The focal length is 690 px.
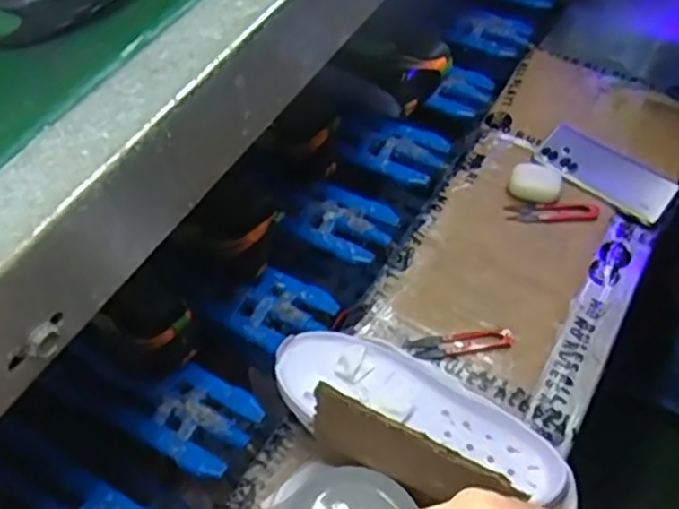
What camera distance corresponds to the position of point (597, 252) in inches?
29.54

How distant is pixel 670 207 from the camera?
0.778 metres

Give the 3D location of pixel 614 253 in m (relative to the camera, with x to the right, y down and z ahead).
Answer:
(0.300, -0.001, 0.747)

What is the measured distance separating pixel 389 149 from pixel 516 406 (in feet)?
1.256

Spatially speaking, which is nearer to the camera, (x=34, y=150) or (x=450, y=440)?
(x=34, y=150)

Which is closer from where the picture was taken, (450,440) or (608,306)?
(450,440)

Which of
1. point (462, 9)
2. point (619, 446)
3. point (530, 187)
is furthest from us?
point (619, 446)

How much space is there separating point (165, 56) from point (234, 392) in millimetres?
416

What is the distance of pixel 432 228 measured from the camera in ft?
2.482

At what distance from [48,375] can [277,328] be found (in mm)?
235

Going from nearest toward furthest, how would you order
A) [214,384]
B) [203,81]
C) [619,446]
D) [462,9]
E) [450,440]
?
[203,81], [450,440], [214,384], [462,9], [619,446]

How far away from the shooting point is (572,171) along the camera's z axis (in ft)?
2.622

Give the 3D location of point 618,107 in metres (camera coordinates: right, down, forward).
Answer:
(0.358, -0.188, 0.881)

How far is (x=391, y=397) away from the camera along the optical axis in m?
0.585

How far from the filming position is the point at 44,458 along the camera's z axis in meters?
0.634

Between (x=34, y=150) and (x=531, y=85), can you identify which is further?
(x=531, y=85)

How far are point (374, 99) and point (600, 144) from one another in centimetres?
28.3

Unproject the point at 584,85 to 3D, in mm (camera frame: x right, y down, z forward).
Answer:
(325, -225, 911)

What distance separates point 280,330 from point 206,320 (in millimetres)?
81

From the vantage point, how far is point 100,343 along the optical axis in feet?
2.242

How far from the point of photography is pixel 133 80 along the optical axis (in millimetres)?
337

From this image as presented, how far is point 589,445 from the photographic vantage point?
141.7 cm

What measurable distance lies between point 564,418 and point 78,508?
452 mm
